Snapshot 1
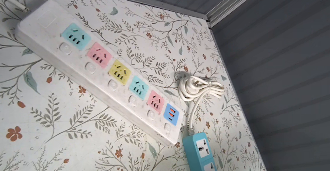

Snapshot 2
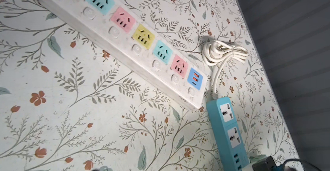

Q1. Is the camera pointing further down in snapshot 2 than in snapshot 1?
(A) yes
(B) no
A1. A

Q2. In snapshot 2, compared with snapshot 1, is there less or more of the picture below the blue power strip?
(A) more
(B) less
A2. A

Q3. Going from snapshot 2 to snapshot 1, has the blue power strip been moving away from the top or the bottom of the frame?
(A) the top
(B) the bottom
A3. A

